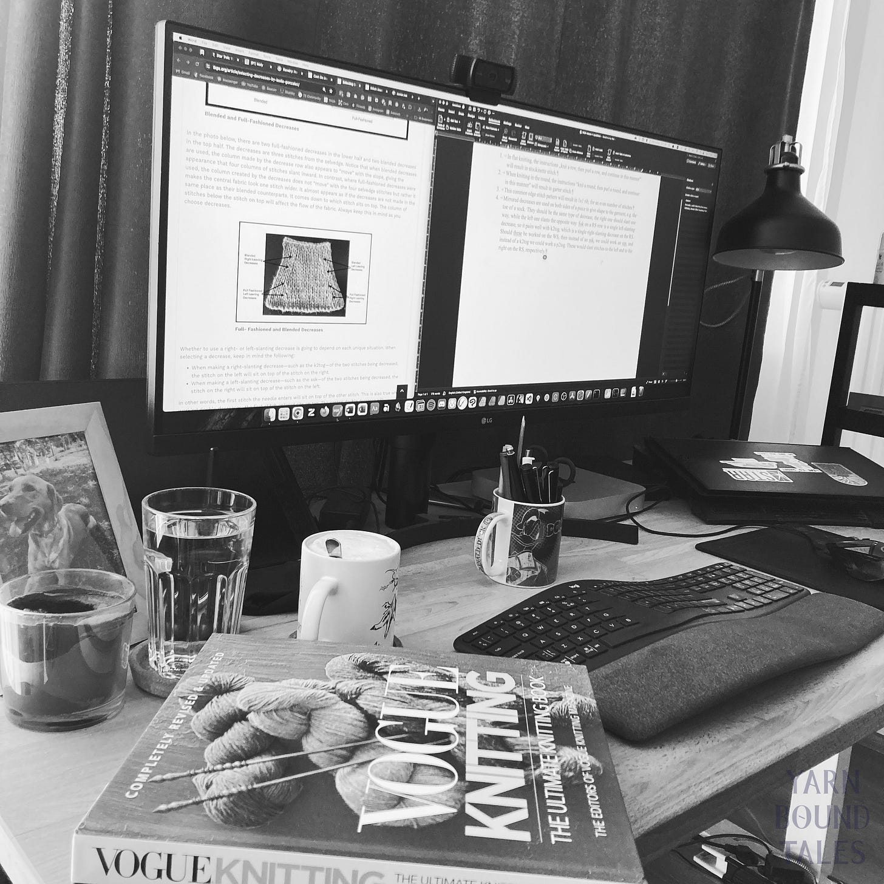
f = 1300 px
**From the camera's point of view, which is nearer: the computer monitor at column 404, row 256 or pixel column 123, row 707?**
pixel column 123, row 707

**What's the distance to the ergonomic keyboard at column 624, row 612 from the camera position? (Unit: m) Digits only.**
1.157

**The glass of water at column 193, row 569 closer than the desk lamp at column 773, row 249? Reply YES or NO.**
YES

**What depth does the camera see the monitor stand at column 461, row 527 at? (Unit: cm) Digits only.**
139.9

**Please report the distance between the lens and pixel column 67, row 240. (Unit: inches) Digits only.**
51.3

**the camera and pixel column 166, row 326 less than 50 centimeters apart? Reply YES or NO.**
NO

